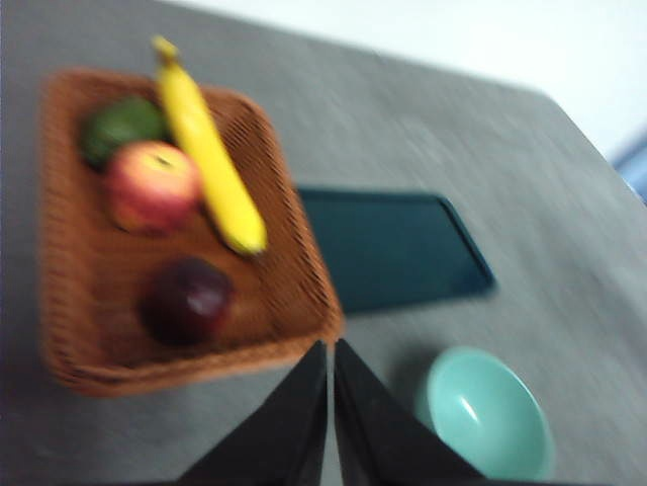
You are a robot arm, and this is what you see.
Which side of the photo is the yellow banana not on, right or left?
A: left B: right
B
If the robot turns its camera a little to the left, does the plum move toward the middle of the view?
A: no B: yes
B
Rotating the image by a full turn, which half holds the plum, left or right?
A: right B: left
B
